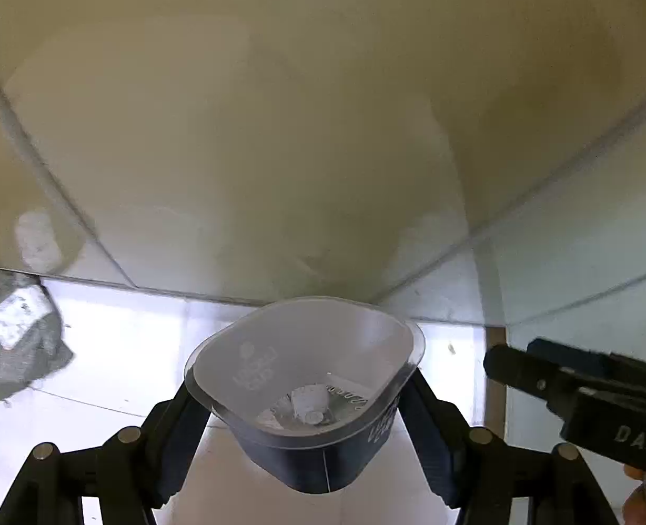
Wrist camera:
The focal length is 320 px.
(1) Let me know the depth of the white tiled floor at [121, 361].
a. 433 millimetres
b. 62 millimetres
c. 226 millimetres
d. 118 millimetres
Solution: a
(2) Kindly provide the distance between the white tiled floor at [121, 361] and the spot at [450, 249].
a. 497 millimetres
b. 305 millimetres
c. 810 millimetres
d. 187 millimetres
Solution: a
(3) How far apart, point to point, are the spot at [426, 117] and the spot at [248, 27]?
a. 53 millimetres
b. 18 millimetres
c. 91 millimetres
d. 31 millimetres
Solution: c
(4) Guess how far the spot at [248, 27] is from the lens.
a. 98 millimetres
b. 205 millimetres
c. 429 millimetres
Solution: a
